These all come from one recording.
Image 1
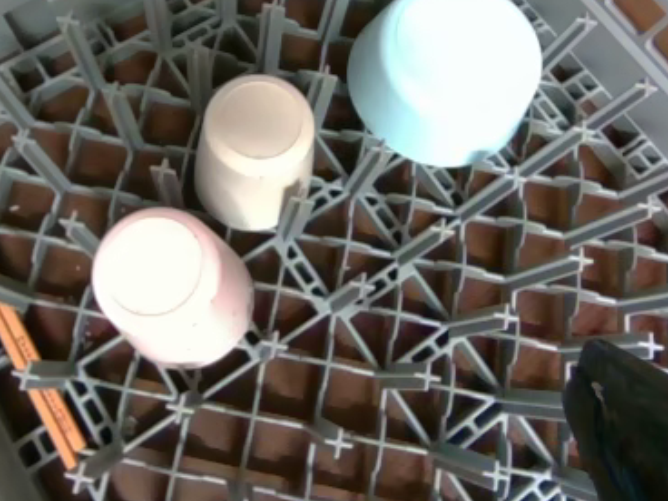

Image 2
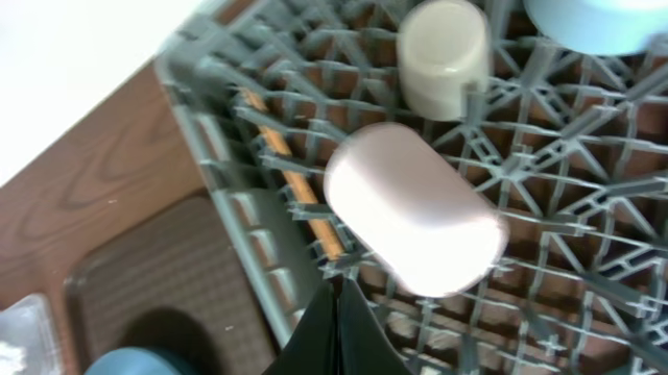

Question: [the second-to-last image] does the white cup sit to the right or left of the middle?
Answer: left

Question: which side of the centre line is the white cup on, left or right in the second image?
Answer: right

